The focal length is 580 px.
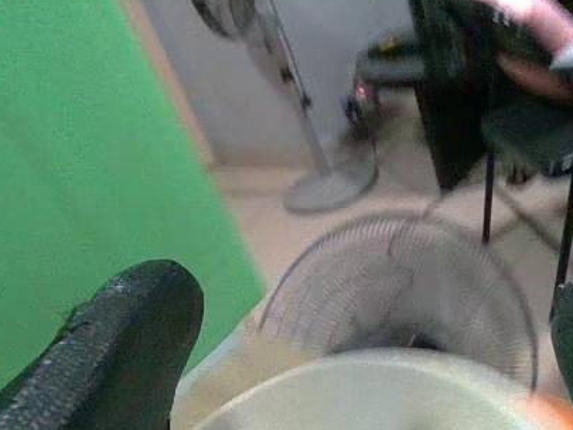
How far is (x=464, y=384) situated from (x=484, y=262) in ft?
2.278

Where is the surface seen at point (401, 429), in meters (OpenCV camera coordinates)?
(0.045, 0.084, 0.220)

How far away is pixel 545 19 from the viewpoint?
40.91 inches

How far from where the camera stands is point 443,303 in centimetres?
83.1

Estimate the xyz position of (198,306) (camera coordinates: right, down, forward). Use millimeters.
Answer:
(-15, 16, 98)

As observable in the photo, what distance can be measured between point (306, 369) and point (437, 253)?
2.122ft

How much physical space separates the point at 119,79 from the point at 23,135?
61 millimetres

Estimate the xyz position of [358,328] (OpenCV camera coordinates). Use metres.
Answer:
(0.104, 0.164, 0.818)

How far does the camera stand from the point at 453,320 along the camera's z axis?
822 mm

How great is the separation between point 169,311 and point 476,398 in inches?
5.86

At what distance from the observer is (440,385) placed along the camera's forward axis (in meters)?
0.207

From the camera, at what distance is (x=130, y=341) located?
73 millimetres

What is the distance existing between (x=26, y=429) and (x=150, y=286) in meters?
0.026

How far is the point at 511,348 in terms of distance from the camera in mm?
855

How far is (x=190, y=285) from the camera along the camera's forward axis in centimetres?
9.5

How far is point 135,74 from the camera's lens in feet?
1.120

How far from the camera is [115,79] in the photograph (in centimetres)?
33.5
